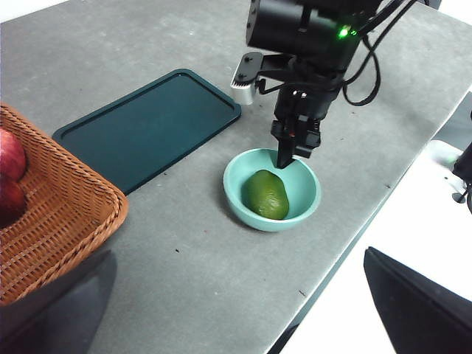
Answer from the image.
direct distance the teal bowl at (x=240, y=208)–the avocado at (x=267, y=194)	41 mm
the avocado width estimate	51 mm
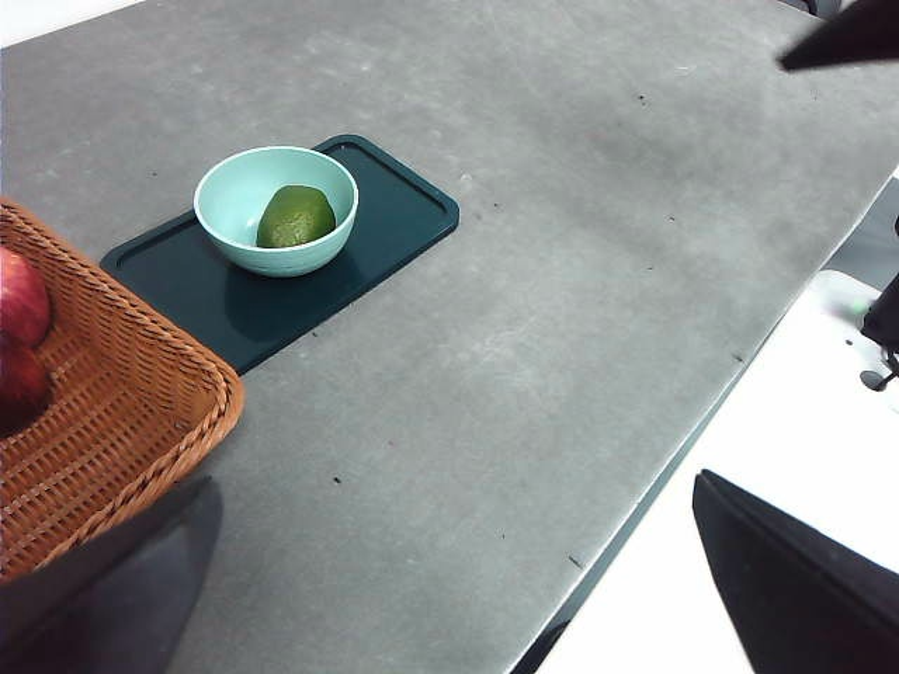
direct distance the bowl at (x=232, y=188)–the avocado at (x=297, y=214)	59 mm
